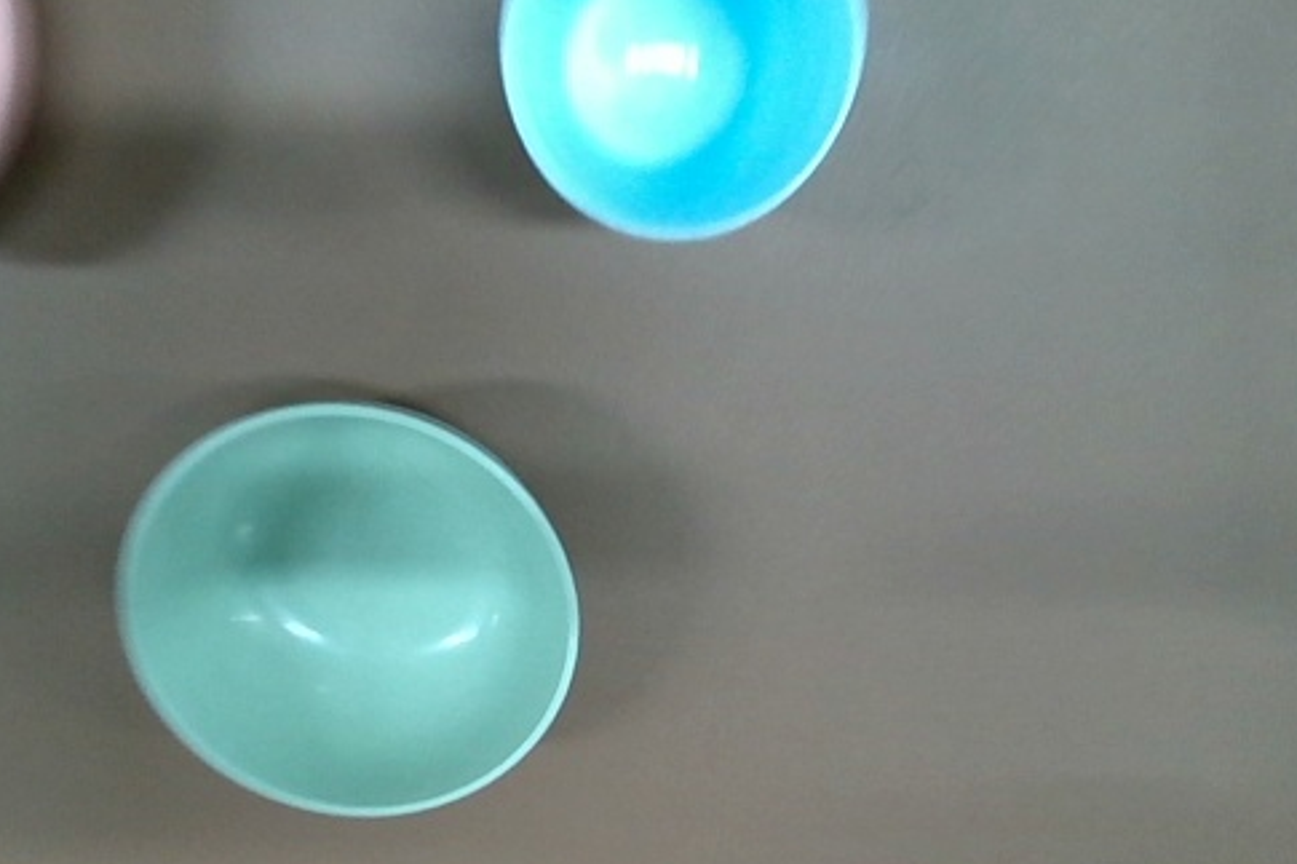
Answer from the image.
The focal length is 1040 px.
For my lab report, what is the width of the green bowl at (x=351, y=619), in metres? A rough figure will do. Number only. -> 0.14
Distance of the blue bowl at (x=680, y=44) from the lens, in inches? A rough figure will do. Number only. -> 11
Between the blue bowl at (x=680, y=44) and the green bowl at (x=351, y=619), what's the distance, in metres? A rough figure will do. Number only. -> 0.21
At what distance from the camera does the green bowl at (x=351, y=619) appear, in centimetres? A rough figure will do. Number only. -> 35
